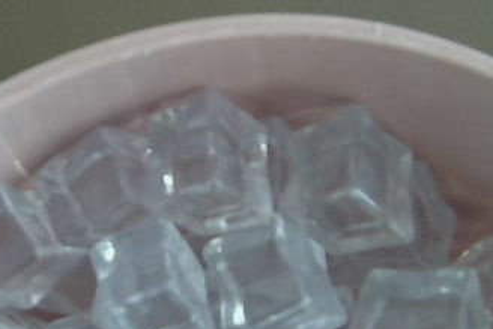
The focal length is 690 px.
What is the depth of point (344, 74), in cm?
13.3
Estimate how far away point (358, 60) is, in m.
0.126
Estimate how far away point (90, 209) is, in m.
0.150
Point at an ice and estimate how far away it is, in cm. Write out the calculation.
Position in the image: (148, 293)
Edge pixels: (92, 310), (203, 279)
Size in pixels = √((203 − 92)² + (310 − 279)²) = 115 px
Physical size ≈ 2.5 cm
Distance from the camera = focal length × physical size ÷ size in pixels = 690 × 2.5 ÷ 115 = 15.0 cm
